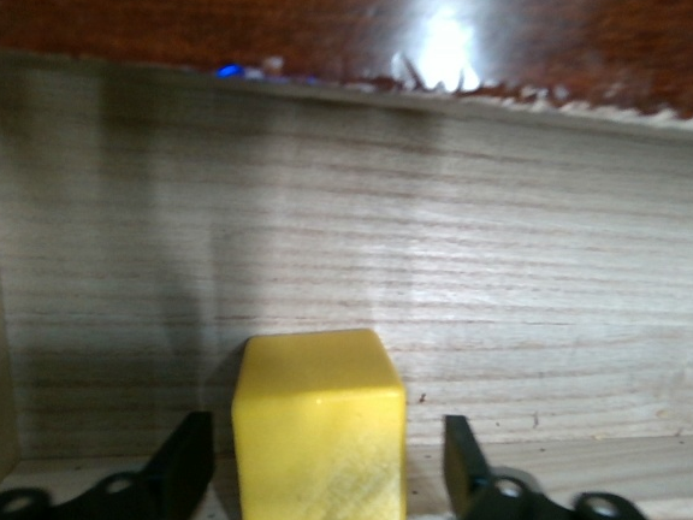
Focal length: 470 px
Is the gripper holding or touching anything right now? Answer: No, nothing appears to be gripped.
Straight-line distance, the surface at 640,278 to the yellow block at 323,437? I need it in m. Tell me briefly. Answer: 0.146m
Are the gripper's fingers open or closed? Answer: Open.
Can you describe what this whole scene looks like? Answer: A yellow block with slightly rounded edges sits in front of a pale wood-grain panel, in what looks like a wooden drawer or box. A glossy reddish-brown wooden edge with chipped finish runs across the top. Two black gripper fingers reach in from the bottom, one on either side of the block.
